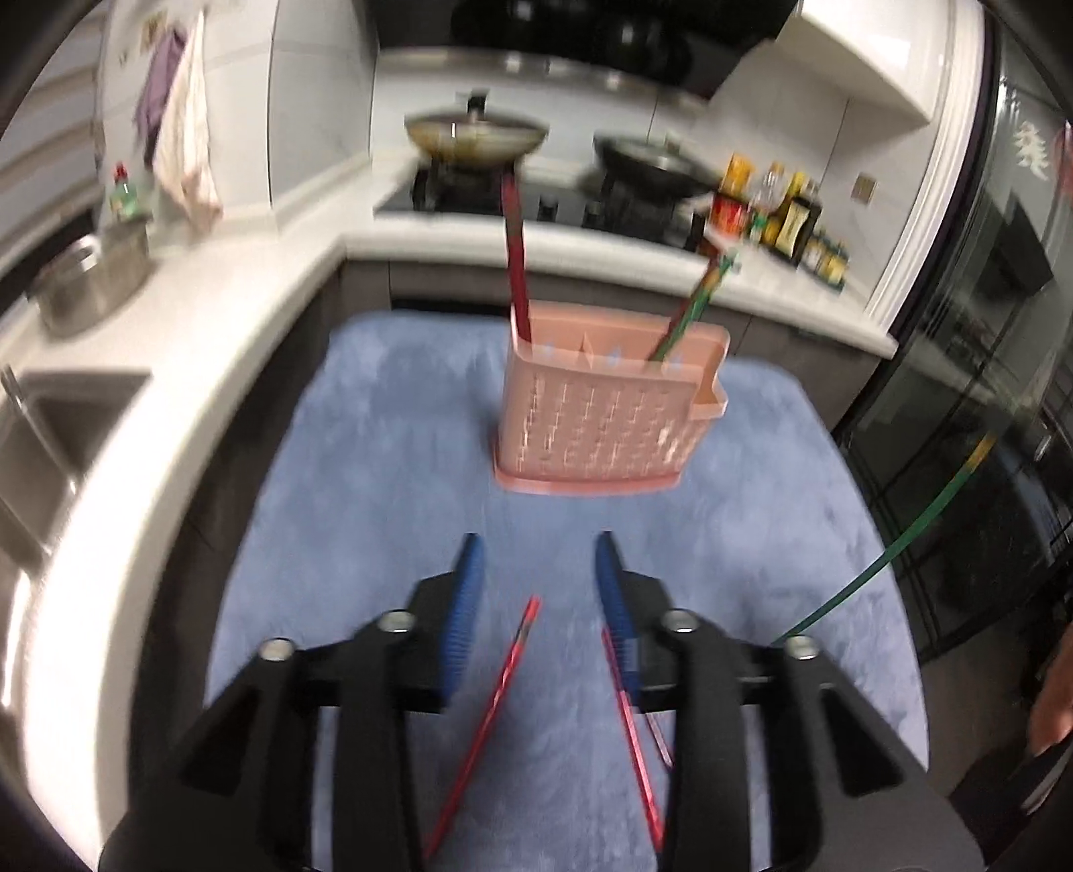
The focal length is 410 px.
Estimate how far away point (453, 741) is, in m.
0.215
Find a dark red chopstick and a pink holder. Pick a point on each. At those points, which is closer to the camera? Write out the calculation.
Dark red chopstick: at (512, 207), depth ≈ 25.0 cm
Pink holder: at (594, 419), depth ≈ 30.5 cm
Compare the depths: 25.0 < 30.5
Answer: dark red chopstick
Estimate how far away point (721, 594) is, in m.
0.320
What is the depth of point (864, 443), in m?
0.996
